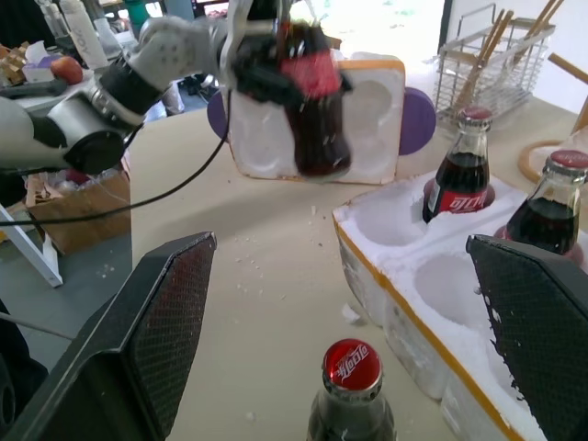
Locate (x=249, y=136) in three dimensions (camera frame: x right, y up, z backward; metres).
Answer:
(-0.058, 0.122, -0.527)

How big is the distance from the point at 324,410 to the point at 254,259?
10.98 inches

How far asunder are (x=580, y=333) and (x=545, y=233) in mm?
242

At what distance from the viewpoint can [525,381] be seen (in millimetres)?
76

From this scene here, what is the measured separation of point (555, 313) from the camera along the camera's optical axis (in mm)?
67

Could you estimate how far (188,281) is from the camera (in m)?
0.08

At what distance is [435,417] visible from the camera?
11.51 inches

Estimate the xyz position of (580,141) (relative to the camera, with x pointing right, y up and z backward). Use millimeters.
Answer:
(375, 102, -461)

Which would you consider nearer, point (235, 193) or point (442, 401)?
point (442, 401)

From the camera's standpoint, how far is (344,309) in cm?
38.0

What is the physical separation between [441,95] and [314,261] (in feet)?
1.25

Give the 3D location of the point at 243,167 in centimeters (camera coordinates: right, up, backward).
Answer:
(-7.3, 8.2, -57.3)

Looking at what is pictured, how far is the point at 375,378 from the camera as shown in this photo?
0.17 m

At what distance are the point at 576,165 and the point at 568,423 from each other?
235 millimetres

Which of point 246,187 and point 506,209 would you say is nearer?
point 506,209

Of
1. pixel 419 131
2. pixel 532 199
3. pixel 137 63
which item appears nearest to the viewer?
pixel 532 199

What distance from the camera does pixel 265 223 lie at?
1.674ft

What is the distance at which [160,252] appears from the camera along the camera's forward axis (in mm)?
77

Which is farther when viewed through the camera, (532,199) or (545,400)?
(532,199)

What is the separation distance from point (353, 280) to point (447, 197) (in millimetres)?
121

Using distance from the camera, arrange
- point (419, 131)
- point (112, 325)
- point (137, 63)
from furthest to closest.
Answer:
point (419, 131), point (137, 63), point (112, 325)

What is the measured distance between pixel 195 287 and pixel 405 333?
24.3 centimetres

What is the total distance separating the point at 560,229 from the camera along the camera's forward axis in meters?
0.26
